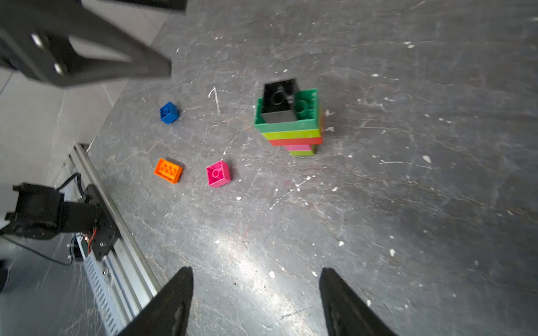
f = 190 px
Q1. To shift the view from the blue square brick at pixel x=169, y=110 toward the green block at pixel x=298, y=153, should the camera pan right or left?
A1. right

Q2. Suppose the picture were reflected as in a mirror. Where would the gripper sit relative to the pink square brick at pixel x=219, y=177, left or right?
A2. left

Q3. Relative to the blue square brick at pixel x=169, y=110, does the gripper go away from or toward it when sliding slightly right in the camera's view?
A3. away from

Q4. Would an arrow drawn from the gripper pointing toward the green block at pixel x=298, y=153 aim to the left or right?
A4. right

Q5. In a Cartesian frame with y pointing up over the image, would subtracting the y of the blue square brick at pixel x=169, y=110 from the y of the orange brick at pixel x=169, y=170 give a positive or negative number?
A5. negative

